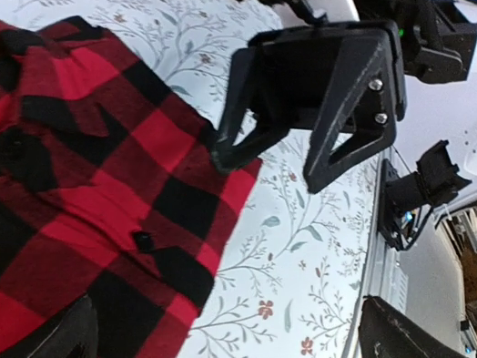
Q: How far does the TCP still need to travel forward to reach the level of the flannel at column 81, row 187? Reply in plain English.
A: 6.6 centimetres along the approach axis.
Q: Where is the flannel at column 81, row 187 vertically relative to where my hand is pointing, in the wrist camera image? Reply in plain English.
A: Should be 1.1 centimetres up.
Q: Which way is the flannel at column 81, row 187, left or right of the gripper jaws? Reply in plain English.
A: That's left.
